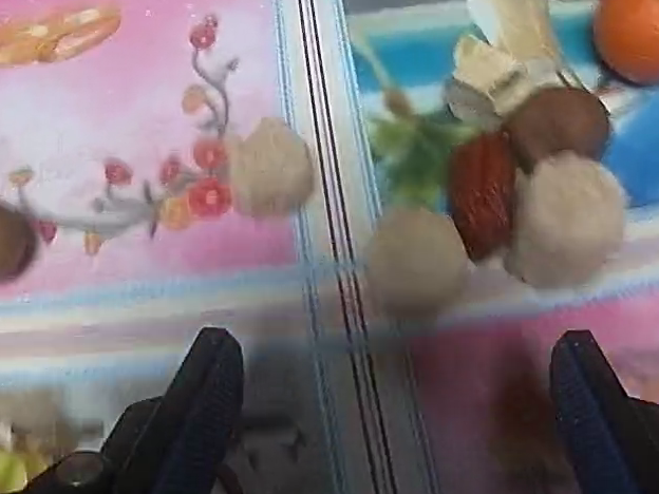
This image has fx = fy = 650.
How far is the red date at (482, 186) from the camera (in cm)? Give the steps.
Real span ≈ 3.2 cm
Edges: (477, 261), (487, 131)
Span in pixels = sqrt((487 - 477)^2 + (261 - 131)^2) = 130 px
Distance = focal length * real span / span in pixels = 650 * 3.2 / 130 = 16.0 cm
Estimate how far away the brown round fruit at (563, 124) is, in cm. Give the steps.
Real span ≈ 2.7 cm
Edges: (506, 134), (610, 117)
Span in pixels = sqrt((610 - 506)^2 + (134 - 117)^2) = 105 px
Distance = focal length * real span / span in pixels = 650 * 2.7 / 105 = 16.7 cm
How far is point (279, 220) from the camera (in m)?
0.162
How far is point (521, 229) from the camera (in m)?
0.142
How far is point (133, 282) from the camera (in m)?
0.151
